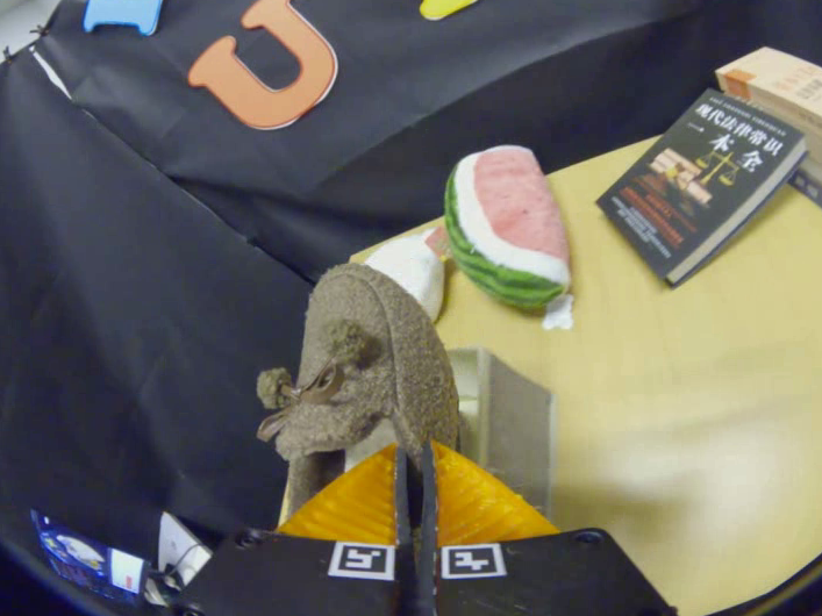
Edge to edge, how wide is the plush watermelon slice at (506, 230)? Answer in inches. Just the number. 5.8
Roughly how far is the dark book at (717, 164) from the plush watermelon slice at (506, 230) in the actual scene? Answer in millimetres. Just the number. 291
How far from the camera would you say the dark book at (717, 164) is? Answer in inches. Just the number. 12.9
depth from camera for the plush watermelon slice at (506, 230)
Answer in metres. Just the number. 0.438
